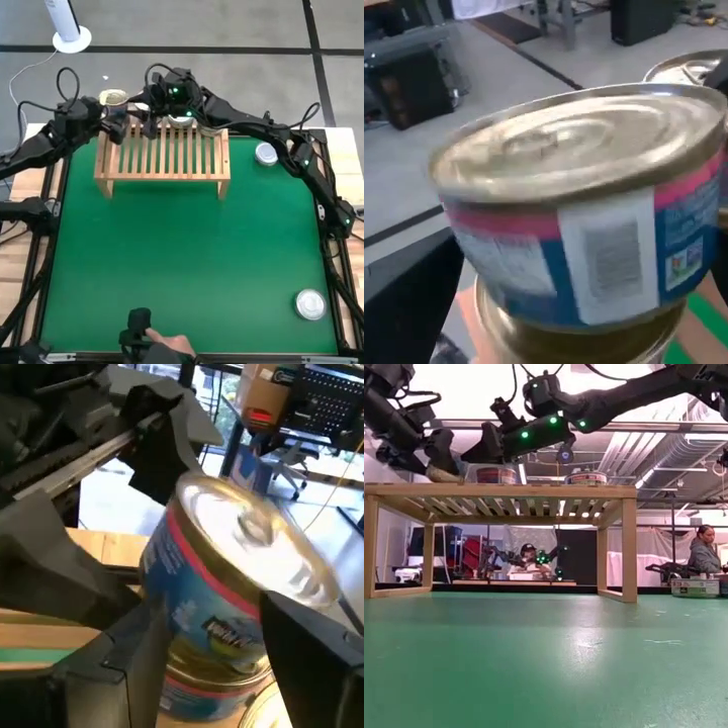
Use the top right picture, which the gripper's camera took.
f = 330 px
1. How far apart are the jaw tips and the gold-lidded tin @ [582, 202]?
0.044 meters
